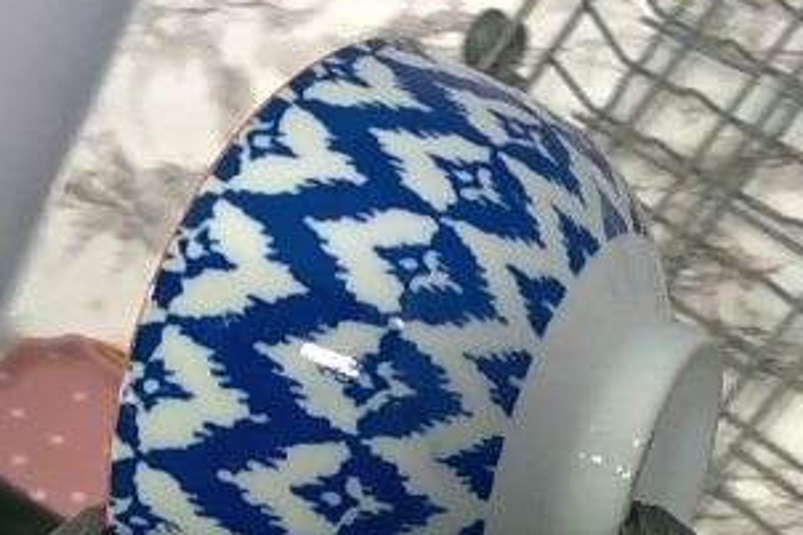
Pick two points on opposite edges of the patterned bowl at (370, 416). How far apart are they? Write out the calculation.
True size ≈ 6.7 cm
Edges: (147, 304), (623, 522)
Apparent size = sqrt((623 - 147)^2 + (522 - 304)^2) = 524 px
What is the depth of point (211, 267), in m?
0.123
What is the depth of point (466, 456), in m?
0.125
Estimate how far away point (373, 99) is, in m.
0.135
